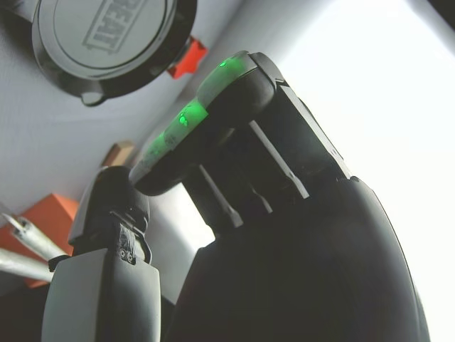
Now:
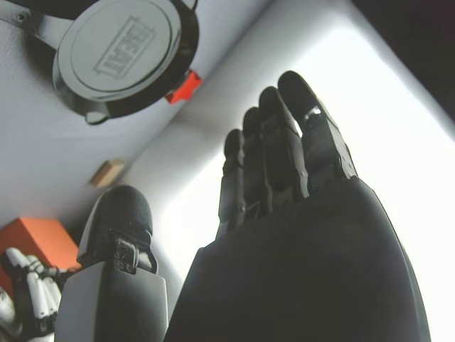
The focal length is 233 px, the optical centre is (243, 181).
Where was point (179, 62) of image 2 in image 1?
[177, 30]
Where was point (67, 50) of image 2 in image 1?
[48, 22]
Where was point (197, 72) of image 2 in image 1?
[200, 40]
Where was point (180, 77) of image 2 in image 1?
[181, 47]
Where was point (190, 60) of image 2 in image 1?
[190, 26]
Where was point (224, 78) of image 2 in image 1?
[231, 45]
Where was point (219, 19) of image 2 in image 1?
out of view
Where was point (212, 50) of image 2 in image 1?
[215, 13]
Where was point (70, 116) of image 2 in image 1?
[66, 98]
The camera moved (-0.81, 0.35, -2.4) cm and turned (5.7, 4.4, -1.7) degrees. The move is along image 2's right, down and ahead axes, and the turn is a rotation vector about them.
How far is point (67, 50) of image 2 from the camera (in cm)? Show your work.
Match in image 1: (48, 22)
Lens distortion: too large to triangulate
Depth by eye ≈ 19.7 cm
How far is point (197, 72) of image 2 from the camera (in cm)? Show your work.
Match in image 1: (200, 40)
Lens distortion: small
With the camera's turn undone = (200, 40) rotated by (-5.7, -4.4, 1.7) degrees = (188, 67)
Disparity in x = 188 - 197 = -9 px, too small to triangulate
Depth by eye ≈ 38.2 cm
